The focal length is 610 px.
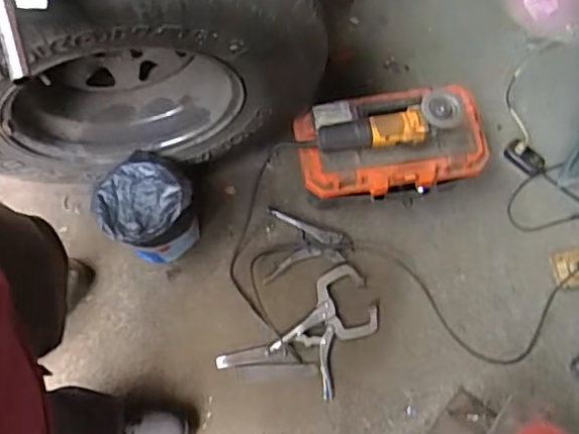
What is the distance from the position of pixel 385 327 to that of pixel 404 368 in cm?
9.6

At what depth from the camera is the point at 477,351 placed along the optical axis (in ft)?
4.386

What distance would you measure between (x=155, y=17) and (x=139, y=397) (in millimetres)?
804

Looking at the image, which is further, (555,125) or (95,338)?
(555,125)

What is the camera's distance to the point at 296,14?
0.919 m

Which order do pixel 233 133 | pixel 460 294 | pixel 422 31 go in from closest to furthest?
pixel 233 133
pixel 460 294
pixel 422 31

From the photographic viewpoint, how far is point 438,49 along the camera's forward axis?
1.515 metres

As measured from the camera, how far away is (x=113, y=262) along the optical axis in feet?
4.454

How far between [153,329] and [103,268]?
17.6 centimetres

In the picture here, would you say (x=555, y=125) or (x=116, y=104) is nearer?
(x=116, y=104)

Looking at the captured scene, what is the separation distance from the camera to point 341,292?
1.345 meters

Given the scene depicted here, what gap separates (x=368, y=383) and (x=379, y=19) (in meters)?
0.900

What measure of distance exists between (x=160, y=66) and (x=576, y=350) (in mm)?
1062

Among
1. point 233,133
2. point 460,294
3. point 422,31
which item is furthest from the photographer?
point 422,31

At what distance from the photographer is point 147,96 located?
125.8cm

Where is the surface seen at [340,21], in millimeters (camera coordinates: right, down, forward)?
(129, -500, 1554)

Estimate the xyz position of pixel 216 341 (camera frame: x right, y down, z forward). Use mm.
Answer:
(-156, 268, 1308)

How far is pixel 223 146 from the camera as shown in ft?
4.239

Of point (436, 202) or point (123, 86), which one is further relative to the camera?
point (436, 202)

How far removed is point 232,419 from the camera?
4.173 ft

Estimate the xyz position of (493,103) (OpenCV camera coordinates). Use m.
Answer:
(0.505, -0.281, 1.504)

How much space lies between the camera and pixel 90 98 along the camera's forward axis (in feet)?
4.068

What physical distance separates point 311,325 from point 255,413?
219 mm
